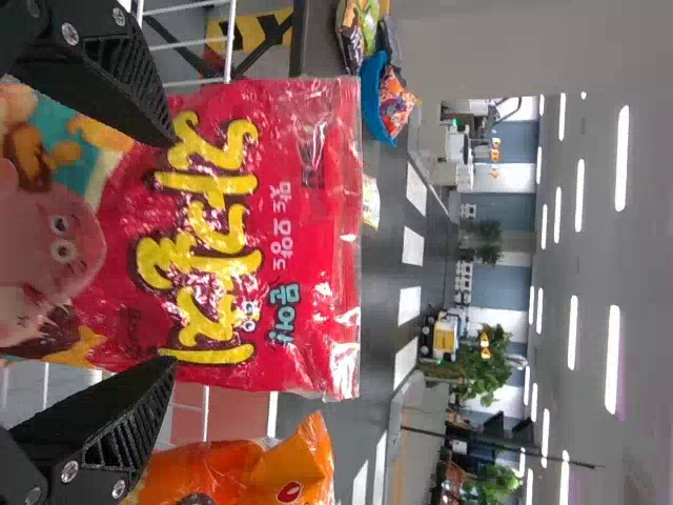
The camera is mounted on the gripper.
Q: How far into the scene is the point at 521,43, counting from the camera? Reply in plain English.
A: The camera depth at the point at 521,43 is 61.9 in.
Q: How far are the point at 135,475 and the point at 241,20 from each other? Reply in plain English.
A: The actual distance between the point at 135,475 and the point at 241,20 is close to 75.1 in.
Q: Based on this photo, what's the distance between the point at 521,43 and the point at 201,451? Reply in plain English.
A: The point at 521,43 and the point at 201,451 are 70.7 in apart.
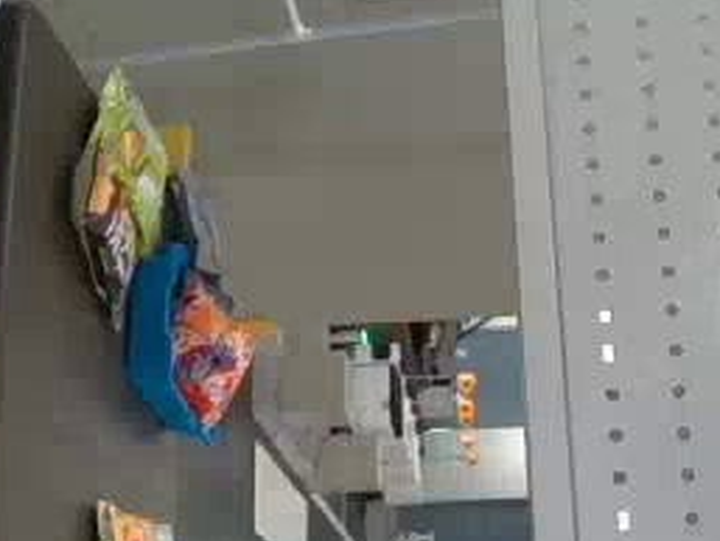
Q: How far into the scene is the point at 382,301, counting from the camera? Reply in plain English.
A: The camera depth at the point at 382,301 is 92.8 in.
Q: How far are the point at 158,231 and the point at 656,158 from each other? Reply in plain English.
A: The actual distance between the point at 158,231 and the point at 656,158 is close to 51.1 in.
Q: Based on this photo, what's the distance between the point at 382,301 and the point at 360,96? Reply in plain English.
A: The point at 382,301 and the point at 360,96 are 24.3 in apart.
